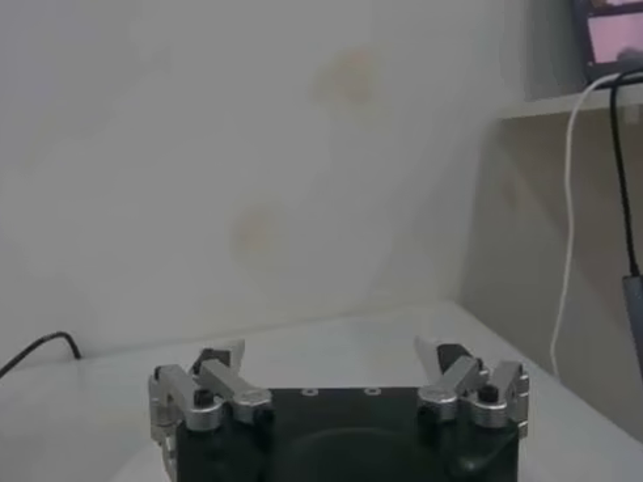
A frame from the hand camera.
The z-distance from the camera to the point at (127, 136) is 21 inches.
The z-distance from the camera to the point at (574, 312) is 28 inches.
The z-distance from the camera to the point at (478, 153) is 25 inches.
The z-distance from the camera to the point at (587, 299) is 27 inches.
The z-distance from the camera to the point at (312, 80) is 22 inches.
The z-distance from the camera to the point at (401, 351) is 20 inches.
